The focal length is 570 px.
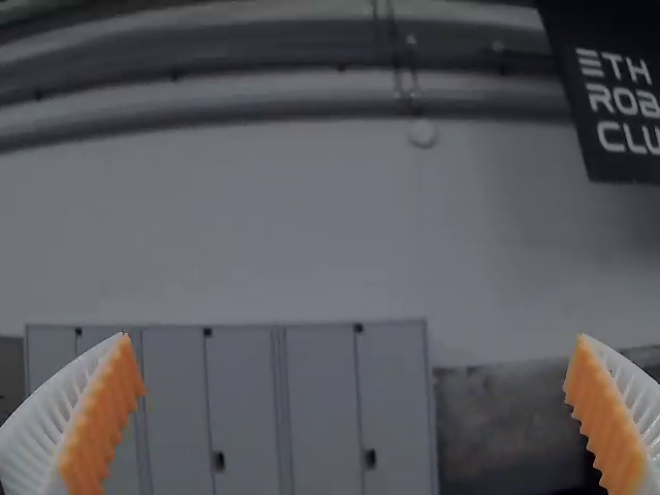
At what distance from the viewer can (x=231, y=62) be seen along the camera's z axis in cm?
394.8

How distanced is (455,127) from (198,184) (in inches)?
73.96

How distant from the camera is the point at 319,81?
3.970 m

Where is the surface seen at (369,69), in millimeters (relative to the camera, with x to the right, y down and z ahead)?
(72, -1402, 4047)

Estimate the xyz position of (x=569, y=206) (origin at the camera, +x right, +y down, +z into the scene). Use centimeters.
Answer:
(154.7, -37.5, 393.2)

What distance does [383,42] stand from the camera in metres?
3.991

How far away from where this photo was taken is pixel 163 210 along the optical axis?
3557mm

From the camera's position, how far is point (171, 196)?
141.21 inches

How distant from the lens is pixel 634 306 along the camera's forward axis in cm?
375.4

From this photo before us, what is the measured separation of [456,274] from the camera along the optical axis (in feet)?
12.040

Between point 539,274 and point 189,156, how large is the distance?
2554 millimetres

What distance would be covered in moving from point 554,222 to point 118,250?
9.966ft

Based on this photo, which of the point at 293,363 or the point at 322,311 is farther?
the point at 322,311

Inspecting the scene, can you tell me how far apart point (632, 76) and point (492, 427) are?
8.637 ft

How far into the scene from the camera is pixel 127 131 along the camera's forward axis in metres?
3.741

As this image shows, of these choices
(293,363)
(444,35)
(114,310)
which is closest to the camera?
(293,363)

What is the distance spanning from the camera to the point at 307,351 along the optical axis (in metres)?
2.458

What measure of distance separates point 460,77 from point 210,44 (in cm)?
193.5

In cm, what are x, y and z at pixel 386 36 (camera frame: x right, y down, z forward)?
(19.7, -166.1, 398.8)

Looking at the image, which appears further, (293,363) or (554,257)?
(554,257)

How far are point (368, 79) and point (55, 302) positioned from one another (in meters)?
2.759

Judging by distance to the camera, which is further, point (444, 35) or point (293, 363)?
point (444, 35)

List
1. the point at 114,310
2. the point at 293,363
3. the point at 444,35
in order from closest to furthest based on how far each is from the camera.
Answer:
the point at 293,363 < the point at 114,310 < the point at 444,35
